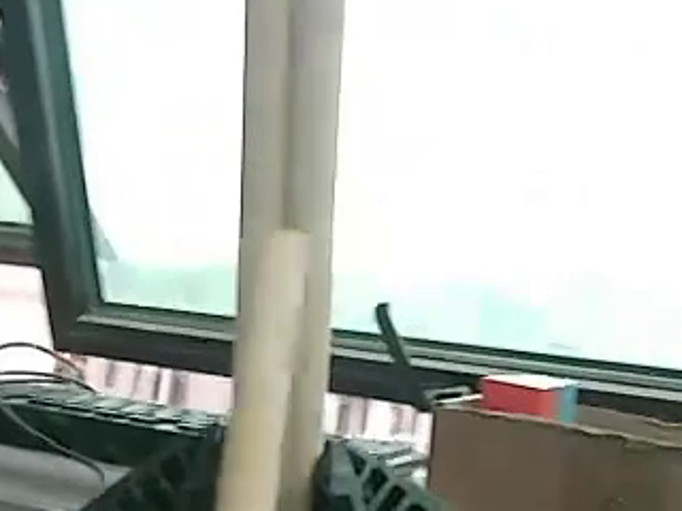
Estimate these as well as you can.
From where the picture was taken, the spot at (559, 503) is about 380 millimeters away.
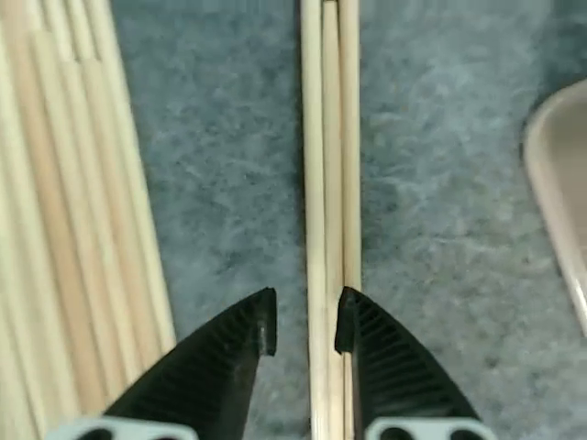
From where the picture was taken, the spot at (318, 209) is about 128 millimeters away.
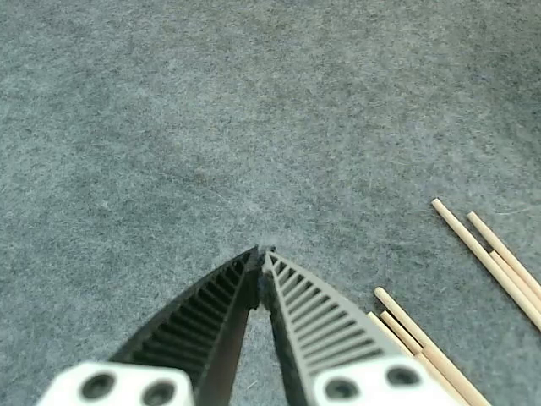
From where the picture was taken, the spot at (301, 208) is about 224 millimeters away.
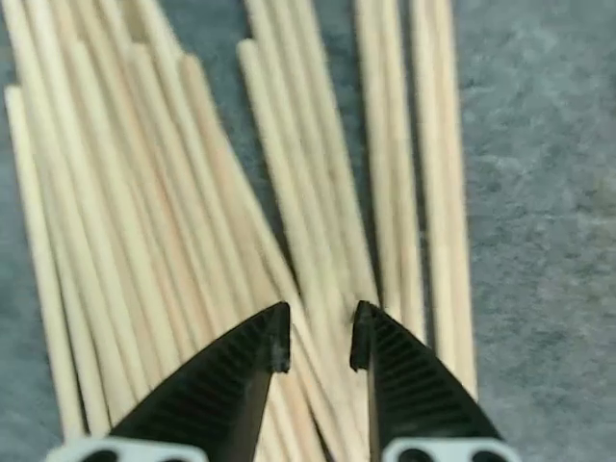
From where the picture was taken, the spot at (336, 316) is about 130 millimeters away.
